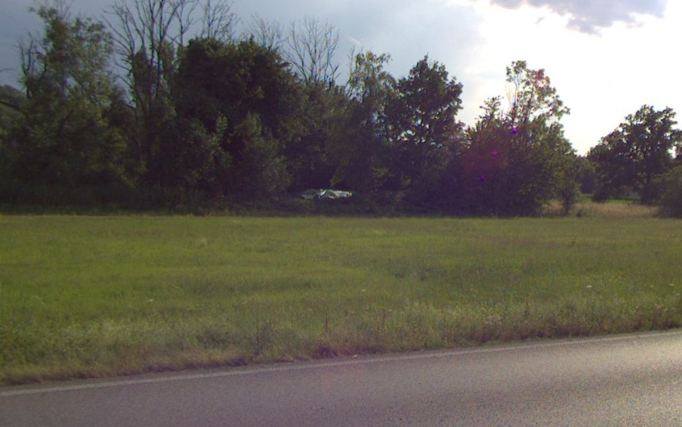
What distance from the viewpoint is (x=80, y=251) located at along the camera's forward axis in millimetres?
20023

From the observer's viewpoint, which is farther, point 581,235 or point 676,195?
point 676,195

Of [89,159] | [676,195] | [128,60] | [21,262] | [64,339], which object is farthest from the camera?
[676,195]

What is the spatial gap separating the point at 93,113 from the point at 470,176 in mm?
28134

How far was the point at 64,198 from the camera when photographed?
3969cm

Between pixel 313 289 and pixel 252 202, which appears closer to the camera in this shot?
pixel 313 289

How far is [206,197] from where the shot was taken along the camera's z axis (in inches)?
1712

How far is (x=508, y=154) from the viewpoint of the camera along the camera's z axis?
5593cm

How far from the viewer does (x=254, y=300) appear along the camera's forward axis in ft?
38.1

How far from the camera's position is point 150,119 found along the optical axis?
44.1 metres

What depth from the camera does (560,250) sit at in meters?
20.6

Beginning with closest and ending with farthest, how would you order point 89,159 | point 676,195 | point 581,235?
1. point 581,235
2. point 89,159
3. point 676,195

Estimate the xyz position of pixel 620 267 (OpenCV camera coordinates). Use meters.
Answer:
(7.31, 1.35, 16.71)

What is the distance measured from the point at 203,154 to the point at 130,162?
1424 centimetres

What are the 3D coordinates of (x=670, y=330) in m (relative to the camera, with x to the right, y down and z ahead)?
(4.42, 1.51, 8.47)

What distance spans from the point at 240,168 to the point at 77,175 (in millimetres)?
10796

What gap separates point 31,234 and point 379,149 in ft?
113

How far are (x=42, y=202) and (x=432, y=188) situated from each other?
1087 inches

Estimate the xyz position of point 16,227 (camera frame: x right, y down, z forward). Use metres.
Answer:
(-11.98, 0.52, 27.41)

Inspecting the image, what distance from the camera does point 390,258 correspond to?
18903 millimetres

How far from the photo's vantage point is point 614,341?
770 centimetres

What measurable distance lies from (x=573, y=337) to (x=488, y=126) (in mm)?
49387

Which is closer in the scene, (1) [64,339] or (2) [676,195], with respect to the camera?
(1) [64,339]
